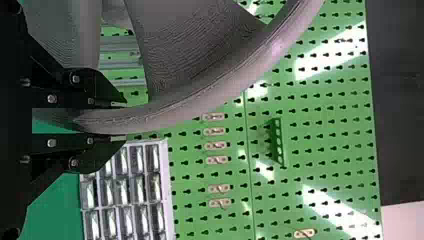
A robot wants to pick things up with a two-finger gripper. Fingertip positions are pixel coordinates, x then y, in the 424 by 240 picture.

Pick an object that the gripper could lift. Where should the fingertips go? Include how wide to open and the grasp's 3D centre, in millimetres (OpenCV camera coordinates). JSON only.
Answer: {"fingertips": [[129, 190], [148, 188]], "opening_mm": 49, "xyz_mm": [-196, 179, 569]}

